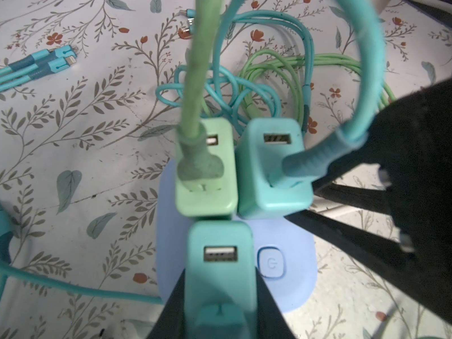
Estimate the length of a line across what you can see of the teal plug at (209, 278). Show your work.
Actual span ≈ 2.5 cm
Edge pixels: (185, 278), (255, 280)
Apparent span = √((255 − 185)² + (280 − 278)²) = 70 px
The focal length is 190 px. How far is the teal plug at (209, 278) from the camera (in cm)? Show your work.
Distance from the camera = focal length × actual span / apparent span = 190 × 2.5 / 70 = 6.8 cm
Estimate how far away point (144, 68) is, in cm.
18.2
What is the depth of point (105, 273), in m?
0.135
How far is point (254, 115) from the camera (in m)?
0.174
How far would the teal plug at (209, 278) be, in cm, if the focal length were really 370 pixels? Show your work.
Distance from the camera = focal length × actual span / apparent span = 370 × 2.5 / 70 = 13.2 cm
